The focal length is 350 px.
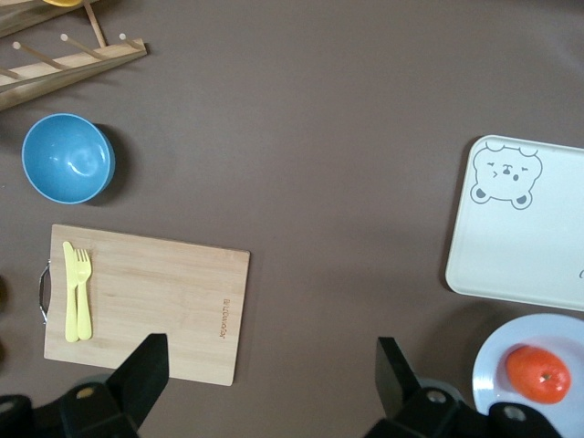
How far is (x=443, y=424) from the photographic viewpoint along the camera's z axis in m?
0.093

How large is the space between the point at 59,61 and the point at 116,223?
10.05 inches

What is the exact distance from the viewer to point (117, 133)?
22.69 inches

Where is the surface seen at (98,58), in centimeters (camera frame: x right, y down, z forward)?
(-29.9, -24.9, 53.3)

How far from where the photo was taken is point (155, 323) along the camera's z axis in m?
0.599

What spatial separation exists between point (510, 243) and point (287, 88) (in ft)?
1.476

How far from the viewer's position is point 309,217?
590mm

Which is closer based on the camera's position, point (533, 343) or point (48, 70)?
point (48, 70)

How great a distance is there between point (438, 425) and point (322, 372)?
1.858 ft

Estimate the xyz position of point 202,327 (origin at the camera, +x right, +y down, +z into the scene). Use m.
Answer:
(-0.157, 0.177, 0.599)

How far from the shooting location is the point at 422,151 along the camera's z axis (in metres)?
0.578

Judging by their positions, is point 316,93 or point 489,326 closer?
point 316,93

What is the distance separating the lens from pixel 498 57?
560 mm

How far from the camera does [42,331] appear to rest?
613 mm

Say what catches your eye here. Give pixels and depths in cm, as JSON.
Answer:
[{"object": "plate", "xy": [512, 347], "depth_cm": 60.2}, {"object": "orange", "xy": [538, 373], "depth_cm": 56.7}]

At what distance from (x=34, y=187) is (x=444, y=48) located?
0.710m

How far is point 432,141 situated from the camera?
1.889ft

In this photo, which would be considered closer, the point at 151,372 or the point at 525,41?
the point at 151,372
